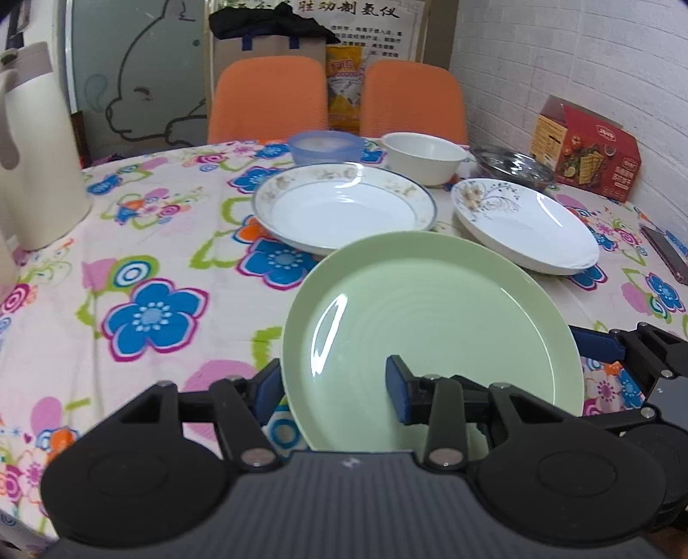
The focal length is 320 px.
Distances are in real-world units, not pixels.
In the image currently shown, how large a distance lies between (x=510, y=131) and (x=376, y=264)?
1.012 meters

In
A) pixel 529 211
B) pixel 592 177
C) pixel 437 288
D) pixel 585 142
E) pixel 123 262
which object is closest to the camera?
pixel 437 288

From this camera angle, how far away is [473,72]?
1.028 metres

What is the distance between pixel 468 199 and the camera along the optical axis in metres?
0.346

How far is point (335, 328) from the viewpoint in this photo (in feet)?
0.549

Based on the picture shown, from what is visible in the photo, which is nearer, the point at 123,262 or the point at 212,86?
the point at 123,262

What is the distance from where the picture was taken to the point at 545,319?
18.0 cm

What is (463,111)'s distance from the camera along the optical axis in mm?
925

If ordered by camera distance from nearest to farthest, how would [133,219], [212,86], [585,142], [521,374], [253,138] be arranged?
[521,374]
[133,219]
[585,142]
[253,138]
[212,86]

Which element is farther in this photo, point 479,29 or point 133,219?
point 479,29

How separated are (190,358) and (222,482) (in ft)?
0.508

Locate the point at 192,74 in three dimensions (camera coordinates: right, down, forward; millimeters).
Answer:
(-727, -948, 1064)

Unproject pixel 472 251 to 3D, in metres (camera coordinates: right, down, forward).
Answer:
(0.077, -0.023, 0.201)

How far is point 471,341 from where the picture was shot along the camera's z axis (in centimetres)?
18.0

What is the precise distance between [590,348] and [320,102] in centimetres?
90.0

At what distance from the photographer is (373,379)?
0.515 feet

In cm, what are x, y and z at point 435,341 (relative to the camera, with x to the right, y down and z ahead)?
(4.6, 3.1, 17.7)

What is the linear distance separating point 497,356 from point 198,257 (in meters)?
0.246

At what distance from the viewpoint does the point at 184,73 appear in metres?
1.050

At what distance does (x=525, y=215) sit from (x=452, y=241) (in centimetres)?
22.4

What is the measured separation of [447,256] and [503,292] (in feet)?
0.149

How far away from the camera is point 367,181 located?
0.353 metres

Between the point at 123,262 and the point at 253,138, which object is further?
the point at 253,138
